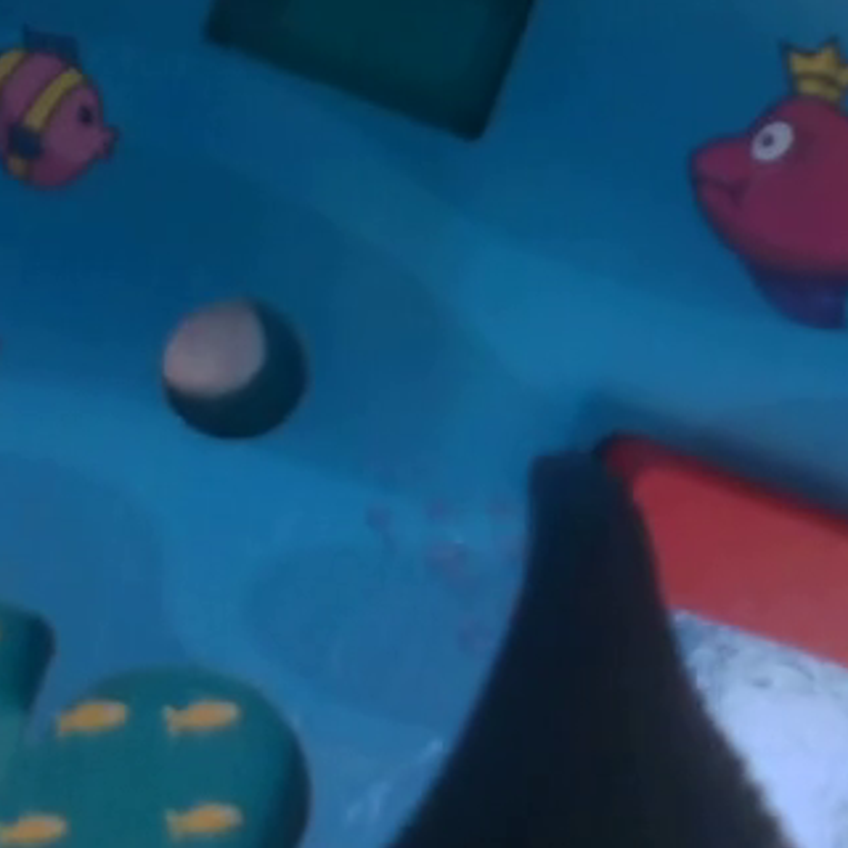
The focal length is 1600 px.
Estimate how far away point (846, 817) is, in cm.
16.0
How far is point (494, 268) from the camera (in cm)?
14.9
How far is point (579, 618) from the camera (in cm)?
8.8
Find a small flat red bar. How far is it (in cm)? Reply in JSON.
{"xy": [785, 560], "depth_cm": 14.9}
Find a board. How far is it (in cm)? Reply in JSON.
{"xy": [306, 271], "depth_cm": 14.8}
